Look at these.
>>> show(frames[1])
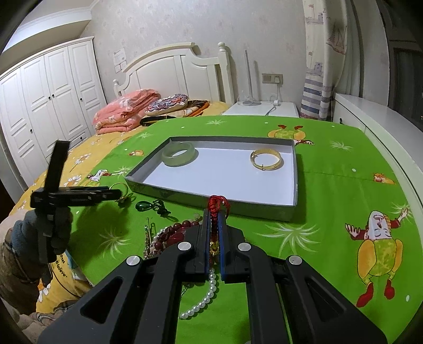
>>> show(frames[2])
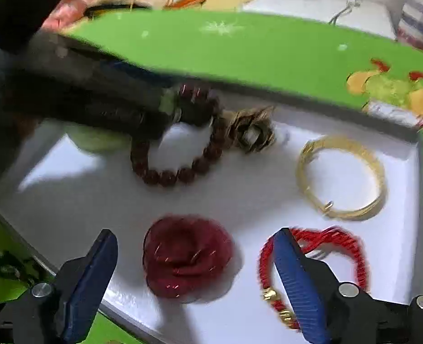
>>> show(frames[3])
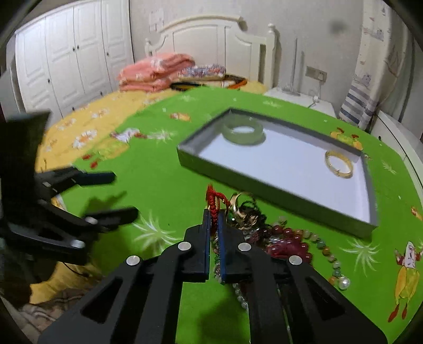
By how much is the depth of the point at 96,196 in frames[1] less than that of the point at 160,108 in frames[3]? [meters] 0.218 m
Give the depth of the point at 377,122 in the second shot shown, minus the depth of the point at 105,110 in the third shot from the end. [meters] -1.154 m
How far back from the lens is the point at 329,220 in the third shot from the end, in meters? About 0.173 m
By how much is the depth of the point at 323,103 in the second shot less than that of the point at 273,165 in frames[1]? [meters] 0.106 m
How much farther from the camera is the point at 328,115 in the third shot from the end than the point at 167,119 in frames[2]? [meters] 0.561 m
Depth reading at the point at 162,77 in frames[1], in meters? About 1.410 m
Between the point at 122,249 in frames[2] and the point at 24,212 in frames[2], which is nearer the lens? The point at 122,249 in frames[2]
